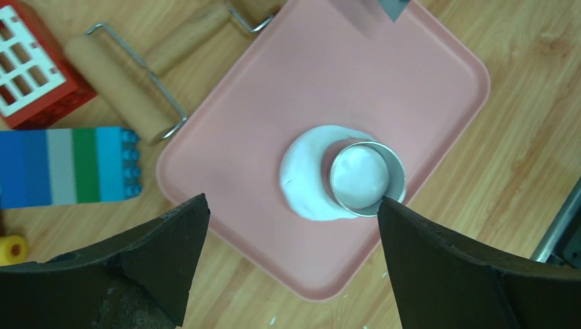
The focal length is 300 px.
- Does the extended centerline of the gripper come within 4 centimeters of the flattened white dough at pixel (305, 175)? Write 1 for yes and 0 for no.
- 0
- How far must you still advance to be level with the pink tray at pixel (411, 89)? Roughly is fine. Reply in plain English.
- Only counting the approach direction, the pink tray at pixel (411, 89) is forward of the fingertip plane by 18 centimeters.
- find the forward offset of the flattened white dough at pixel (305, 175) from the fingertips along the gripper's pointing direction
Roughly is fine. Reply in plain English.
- Looking down the gripper's axis, the fingertips are behind the flattened white dough at pixel (305, 175) by 9 centimeters.
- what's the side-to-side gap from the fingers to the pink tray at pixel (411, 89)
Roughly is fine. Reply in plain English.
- To be in line with the pink tray at pixel (411, 89), the fingertips should slide 12 centimeters to the right.
